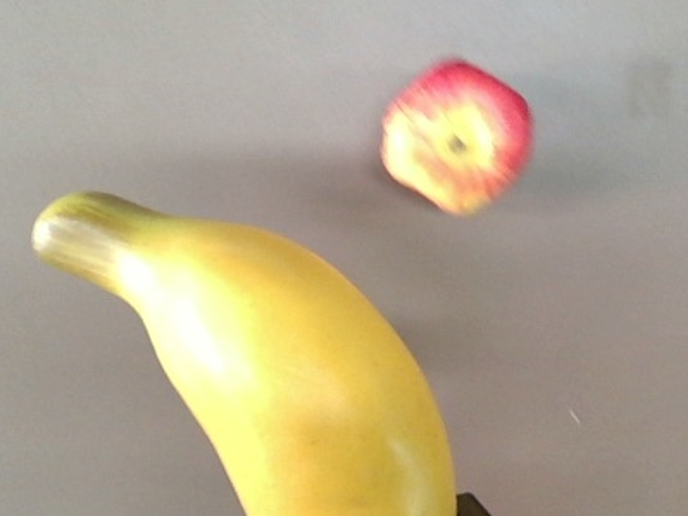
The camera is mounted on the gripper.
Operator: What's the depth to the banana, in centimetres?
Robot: 10.8
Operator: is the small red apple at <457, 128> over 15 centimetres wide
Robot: No
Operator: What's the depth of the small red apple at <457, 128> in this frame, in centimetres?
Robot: 29.5
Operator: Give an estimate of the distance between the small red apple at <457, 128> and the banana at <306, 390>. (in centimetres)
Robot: 20.7
